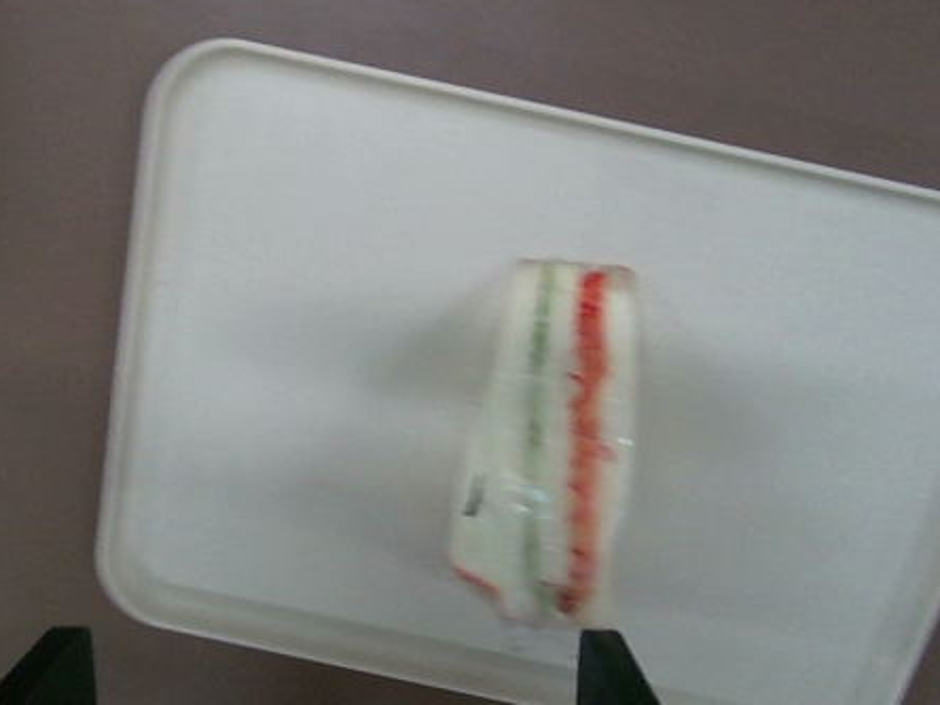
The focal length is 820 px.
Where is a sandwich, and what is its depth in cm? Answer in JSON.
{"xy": [551, 441], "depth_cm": 28.1}
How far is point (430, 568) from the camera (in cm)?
38.3
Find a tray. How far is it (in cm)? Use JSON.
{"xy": [295, 327], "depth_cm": 35.7}
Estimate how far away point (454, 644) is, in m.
0.393
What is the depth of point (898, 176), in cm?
32.4
